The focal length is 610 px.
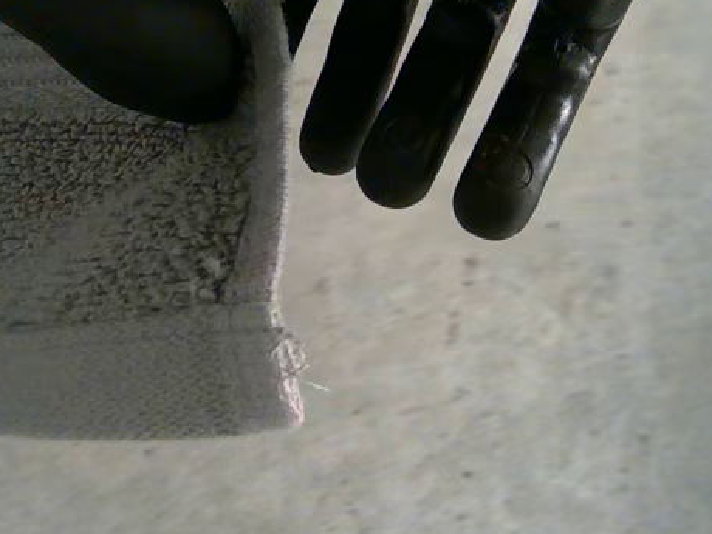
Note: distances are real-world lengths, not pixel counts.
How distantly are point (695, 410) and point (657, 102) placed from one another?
0.460 m

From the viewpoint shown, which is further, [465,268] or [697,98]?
[697,98]

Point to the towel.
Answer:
[20, 259]

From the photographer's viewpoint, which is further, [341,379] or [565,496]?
[565,496]

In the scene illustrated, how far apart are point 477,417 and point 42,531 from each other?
0.469 meters

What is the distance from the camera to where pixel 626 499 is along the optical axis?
0.902 m

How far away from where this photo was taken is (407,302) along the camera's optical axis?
666 mm

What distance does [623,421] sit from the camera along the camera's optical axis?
2.874ft

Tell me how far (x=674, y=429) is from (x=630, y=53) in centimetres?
53.9

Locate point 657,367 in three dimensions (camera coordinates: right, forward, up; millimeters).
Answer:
(419, 897, -139)

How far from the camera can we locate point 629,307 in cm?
85.0

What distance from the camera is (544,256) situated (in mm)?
759

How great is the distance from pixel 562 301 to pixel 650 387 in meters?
0.227

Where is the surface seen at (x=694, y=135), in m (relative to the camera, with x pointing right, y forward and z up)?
(0.468, 0.869, 0.184)

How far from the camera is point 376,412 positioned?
665 millimetres

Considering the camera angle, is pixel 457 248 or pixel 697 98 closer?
pixel 457 248

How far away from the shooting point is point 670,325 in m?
0.899

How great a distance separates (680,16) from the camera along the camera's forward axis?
2.697 feet
